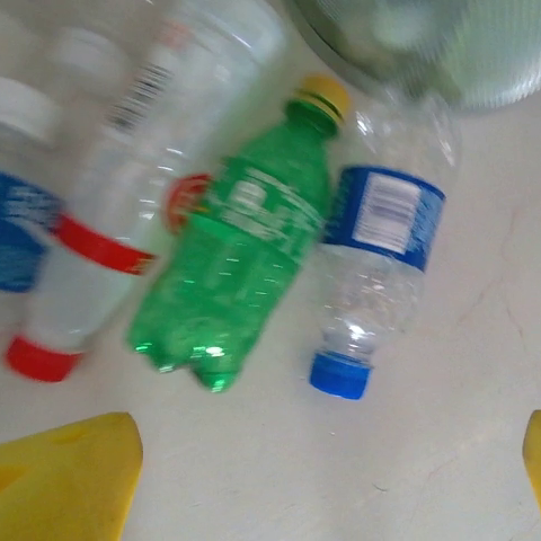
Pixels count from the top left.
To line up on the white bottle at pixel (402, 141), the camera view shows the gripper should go up.
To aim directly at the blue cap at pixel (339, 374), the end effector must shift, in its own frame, down.
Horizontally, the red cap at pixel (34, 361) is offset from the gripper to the left.
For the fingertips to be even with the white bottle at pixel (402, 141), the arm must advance 15.9 centimeters.
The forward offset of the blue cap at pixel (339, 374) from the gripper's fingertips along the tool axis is 10.5 centimeters.
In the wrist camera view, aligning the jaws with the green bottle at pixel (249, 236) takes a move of 3.4 centimeters left and 0.3 centimeters up.
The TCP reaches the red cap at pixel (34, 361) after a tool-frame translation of 13.3 centimeters left, 5.1 centimeters down and 9.1 centimeters forward.
